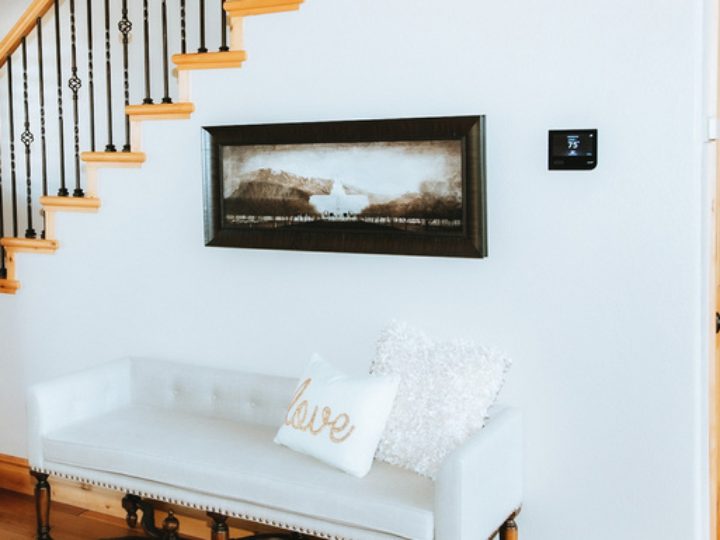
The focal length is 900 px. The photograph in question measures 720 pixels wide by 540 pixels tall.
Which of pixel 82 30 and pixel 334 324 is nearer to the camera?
pixel 334 324

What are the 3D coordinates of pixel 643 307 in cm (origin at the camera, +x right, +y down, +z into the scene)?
(84, 11, 287)

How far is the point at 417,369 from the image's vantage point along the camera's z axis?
3.00 metres

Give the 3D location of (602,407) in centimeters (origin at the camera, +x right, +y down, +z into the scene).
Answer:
(74, 42, 297)

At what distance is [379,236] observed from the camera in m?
3.16

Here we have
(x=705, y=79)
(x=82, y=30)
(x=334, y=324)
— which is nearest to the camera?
(x=705, y=79)

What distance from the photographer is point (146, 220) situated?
3.68 metres

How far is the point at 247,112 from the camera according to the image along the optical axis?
11.2 feet

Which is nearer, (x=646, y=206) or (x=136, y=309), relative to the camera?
(x=646, y=206)

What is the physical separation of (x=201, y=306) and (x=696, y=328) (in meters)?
1.79

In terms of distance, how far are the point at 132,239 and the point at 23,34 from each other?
1.09m

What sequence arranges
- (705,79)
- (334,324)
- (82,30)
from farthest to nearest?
(82,30), (334,324), (705,79)

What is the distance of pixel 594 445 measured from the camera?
2998mm

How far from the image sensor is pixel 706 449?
116 inches

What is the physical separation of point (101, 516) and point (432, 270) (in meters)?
1.88

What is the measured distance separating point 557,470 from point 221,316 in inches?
53.5

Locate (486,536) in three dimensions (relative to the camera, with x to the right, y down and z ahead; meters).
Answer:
(0.36, 0.78, 2.78)

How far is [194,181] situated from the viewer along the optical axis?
3.56 metres

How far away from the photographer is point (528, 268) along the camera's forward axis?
3.01 meters

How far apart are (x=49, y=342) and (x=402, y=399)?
1.83m

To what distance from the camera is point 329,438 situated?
2915 millimetres

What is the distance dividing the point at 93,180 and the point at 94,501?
141 cm

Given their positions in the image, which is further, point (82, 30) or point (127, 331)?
point (82, 30)
